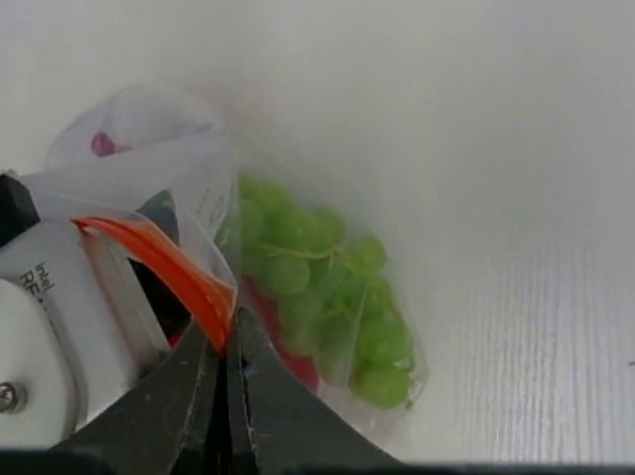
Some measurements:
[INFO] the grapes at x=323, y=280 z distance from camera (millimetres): 313
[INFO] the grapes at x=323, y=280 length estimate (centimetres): 12
